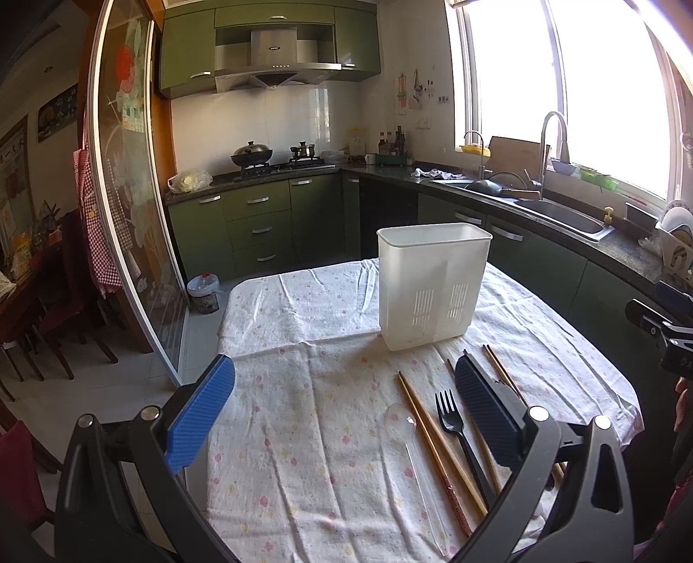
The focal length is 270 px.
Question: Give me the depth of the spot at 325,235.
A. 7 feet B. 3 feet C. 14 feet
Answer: A

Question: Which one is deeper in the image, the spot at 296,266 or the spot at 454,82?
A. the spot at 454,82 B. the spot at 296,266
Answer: B

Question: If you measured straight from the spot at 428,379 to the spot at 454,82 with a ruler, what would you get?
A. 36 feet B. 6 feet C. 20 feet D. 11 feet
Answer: B

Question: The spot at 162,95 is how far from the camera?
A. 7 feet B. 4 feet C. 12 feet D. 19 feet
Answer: B

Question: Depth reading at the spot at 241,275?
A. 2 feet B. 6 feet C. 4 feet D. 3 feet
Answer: B

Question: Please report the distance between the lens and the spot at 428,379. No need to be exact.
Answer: 1 foot

